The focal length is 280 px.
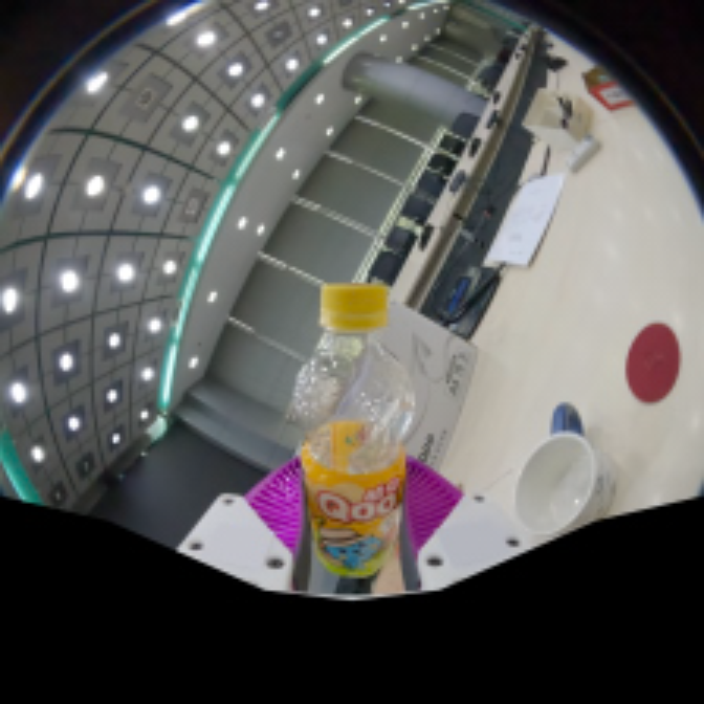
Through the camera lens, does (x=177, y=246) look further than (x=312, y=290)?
No

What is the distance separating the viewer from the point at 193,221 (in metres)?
2.476

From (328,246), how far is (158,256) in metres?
3.427

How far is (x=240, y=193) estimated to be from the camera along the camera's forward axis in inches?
118.58

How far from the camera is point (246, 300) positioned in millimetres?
5079

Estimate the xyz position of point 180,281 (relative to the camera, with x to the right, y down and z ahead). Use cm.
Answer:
(-216.3, -87.8, 288.7)

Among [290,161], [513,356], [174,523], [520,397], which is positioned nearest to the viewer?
[520,397]

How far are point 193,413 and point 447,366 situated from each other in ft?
15.968

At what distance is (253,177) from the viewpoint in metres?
3.046

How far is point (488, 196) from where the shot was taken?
200.7 centimetres

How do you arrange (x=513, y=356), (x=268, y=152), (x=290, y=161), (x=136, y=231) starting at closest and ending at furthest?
(x=513, y=356) < (x=136, y=231) < (x=268, y=152) < (x=290, y=161)

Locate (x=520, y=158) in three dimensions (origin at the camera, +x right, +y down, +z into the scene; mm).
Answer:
(1810, -2074, 1940)

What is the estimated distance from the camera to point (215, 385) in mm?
4951

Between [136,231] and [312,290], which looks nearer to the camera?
[136,231]

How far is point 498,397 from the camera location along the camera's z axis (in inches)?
16.51

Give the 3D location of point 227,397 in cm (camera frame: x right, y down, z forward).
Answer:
(-238.4, 89.2, 483.5)

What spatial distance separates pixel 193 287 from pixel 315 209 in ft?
9.801

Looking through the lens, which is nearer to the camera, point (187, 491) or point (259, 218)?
point (187, 491)

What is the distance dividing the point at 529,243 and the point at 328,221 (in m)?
5.143

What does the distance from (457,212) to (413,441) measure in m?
1.630

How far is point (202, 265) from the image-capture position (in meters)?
3.140

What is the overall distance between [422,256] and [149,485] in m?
4.221

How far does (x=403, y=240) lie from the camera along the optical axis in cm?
488.1
